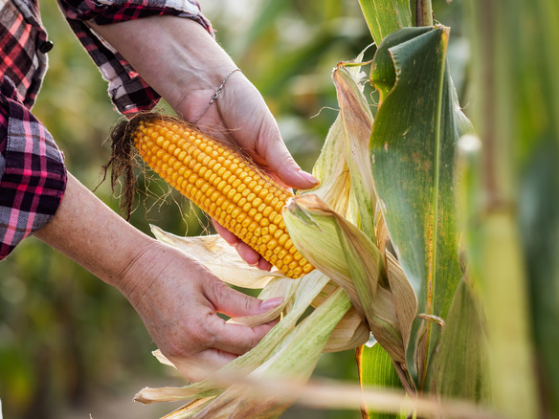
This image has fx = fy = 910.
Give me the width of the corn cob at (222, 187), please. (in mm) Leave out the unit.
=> 55
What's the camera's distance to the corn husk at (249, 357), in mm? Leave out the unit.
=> 691
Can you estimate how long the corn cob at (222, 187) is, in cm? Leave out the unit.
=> 19.0
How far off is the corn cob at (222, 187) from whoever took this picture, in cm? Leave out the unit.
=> 75.9
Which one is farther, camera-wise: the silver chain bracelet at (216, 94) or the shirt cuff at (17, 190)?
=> silver chain bracelet
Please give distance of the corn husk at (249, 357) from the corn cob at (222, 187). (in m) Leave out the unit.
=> 0.149
